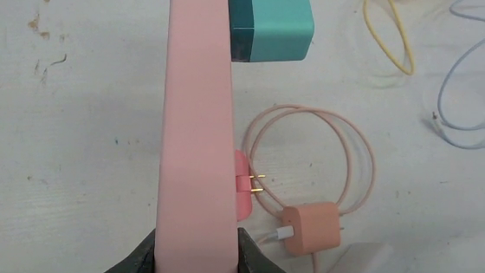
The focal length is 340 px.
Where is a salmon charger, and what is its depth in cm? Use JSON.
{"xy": [310, 228], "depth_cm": 28.5}
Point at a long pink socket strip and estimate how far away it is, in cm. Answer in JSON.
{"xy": [198, 121], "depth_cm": 12.5}
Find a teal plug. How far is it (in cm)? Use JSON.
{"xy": [271, 19], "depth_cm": 17.0}
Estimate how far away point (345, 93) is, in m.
0.36
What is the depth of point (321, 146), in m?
0.34
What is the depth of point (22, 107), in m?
0.29
